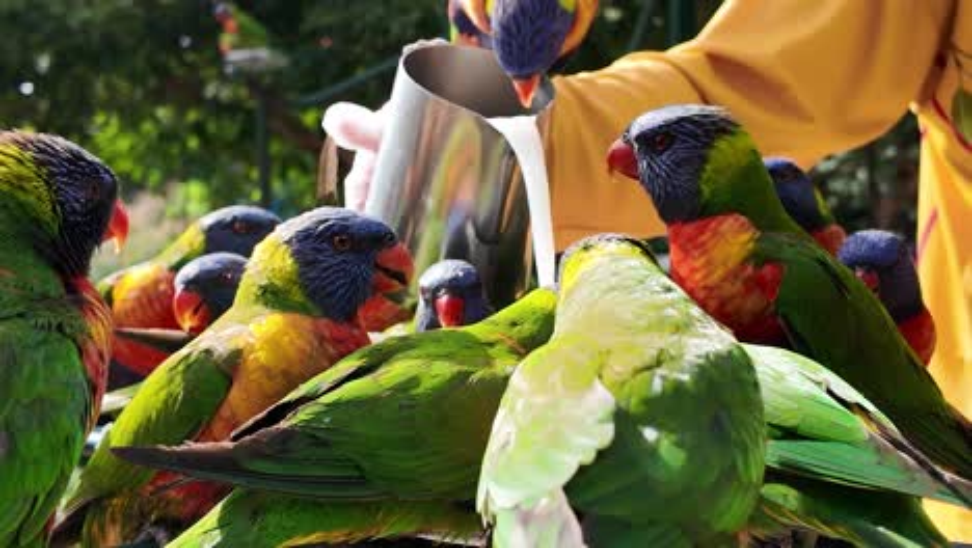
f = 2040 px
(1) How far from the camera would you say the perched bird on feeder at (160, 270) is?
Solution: Looks like 109.4 centimeters.
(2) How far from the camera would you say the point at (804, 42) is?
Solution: Looks like 94.7 centimeters.
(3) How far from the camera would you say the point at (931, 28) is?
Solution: Looks like 96.6 centimeters.
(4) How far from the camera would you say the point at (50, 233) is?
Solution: Looks like 76.9 centimeters.
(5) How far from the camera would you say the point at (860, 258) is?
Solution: Looks like 84.3 centimeters.
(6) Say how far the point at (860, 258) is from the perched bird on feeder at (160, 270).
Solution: Around 41.4 centimeters, point to point.
